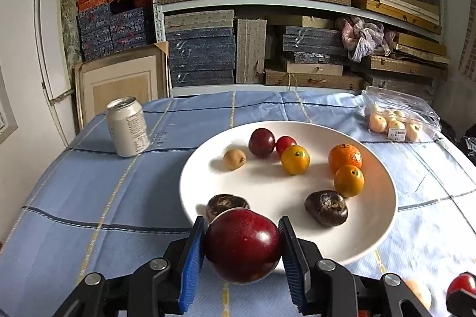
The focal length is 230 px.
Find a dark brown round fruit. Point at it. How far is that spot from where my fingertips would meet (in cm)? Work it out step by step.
Where the fingertips would meet: at (243, 223), depth ~ 13.1 cm
Dark brown round fruit: at (261, 144), depth ~ 31.1 cm
Forward = object depth - fingertip depth = 31.1 - 13.1 = 18.0 cm
Right of the fingertips ~ 2.5 cm
Down from the fingertips ~ -6.3 cm
Distance = sqrt(forward**2 + right**2 + down**2) = sqrt(18.0**2 + 2.5**2 + (-6.3)**2) = 19.2 cm
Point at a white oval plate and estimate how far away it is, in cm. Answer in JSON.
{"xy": [275, 194], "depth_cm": 27.0}
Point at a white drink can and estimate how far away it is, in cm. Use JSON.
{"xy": [125, 118], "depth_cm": 31.0}
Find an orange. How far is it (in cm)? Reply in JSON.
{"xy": [348, 179], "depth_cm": 23.8}
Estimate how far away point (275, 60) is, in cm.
130.7
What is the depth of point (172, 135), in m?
0.404
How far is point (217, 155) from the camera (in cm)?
31.9
